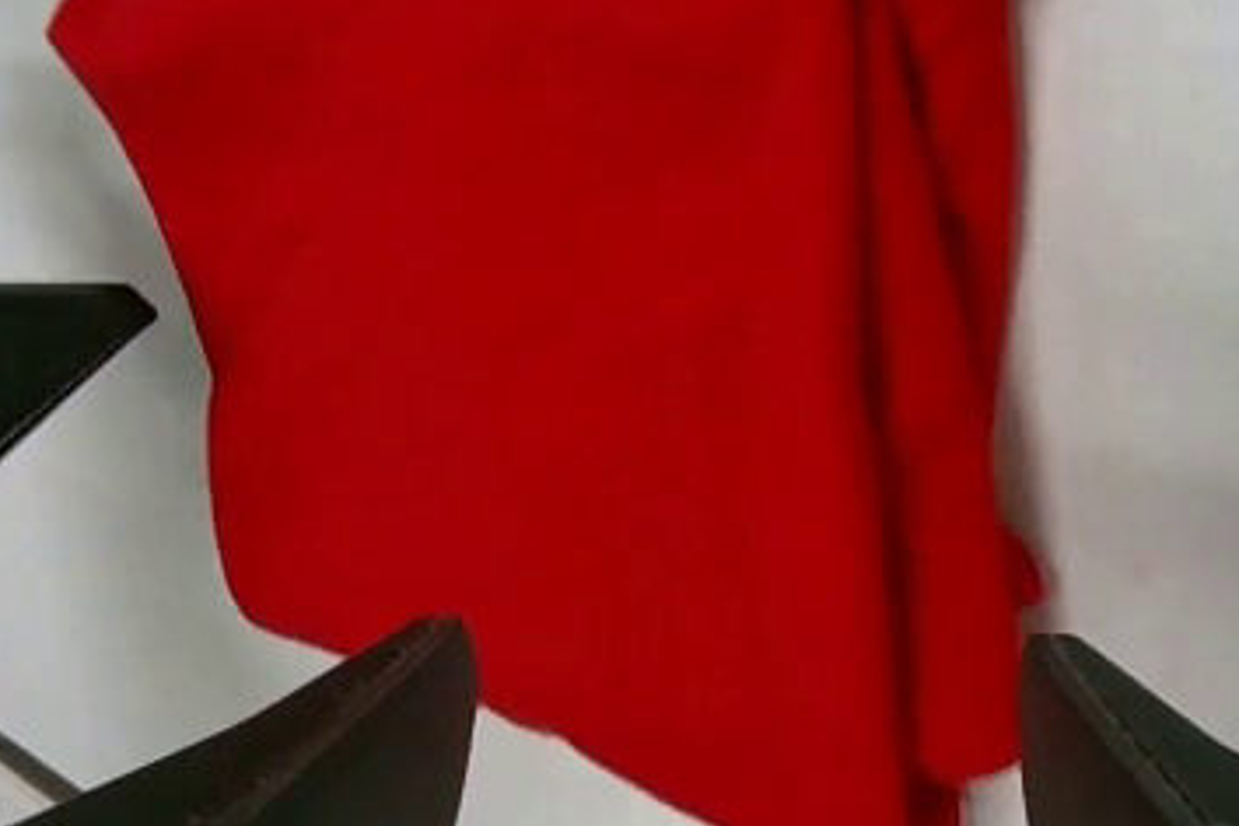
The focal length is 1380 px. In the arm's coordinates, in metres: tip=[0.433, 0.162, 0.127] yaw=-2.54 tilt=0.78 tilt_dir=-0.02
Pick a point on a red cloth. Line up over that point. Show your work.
Red cloth: pixel (561, 106)
Where the gripper would land: (1184, 385)
Gap right in the image ≈ -0.121 m
Gap up in the image ≈ 0.034 m
Image right, in the arm's axes = (cos(yaw), sin(yaw)) = (cos(-2.54), sin(-2.54)) = (-0.824, -0.566)
Image up, in the arm's axes = (-sin(yaw), cos(yaw)) = (0.566, -0.824)
Move = gap right × image right + gap up × image up = -0.121 × (-0.824, -0.566) + 0.034 × (0.566, -0.824) = (0.119, 0.040) m
Goal = tip + move = (0.433, 0.162) + (0.119, 0.040) = (0.552, 0.202) m
Length of the move = √(0.119² + 0.040²) = 0.126 m
Already lined up (within 0.02 m)? 0.126 ≥ 0.02, so no
